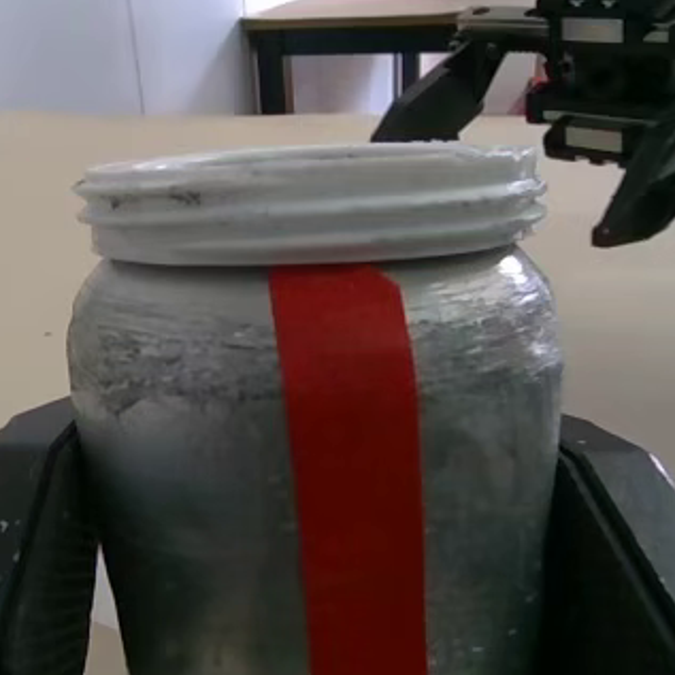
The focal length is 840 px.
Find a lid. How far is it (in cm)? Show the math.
Position in the image: (369, 201)
Edge pixels: (82, 214), (544, 195)
Span in the image = √((544 - 82)² + (214 - 195)²) = 462 px
True span ≈ 4.1 cm
Distance = focal length · true span / span in the image = 840 · 4.1 / 462 = 7.5 cm
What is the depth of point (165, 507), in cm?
7.2
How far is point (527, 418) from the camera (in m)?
0.070
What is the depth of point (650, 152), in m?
0.232
